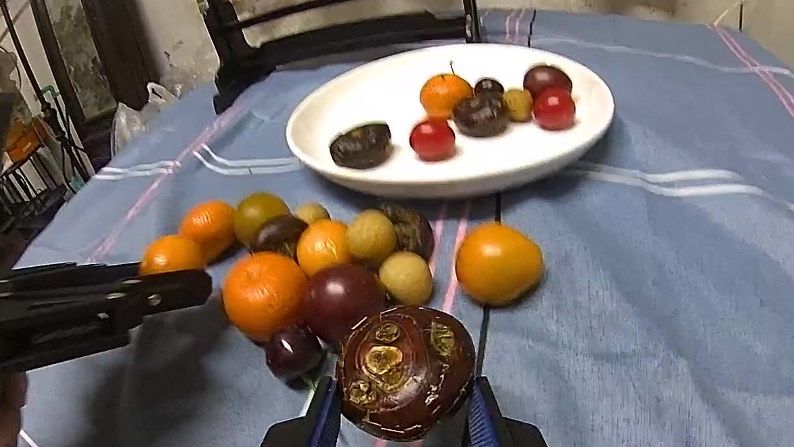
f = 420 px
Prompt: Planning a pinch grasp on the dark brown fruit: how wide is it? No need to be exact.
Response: 4 cm

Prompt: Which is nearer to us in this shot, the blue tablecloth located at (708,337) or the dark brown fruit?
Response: the dark brown fruit

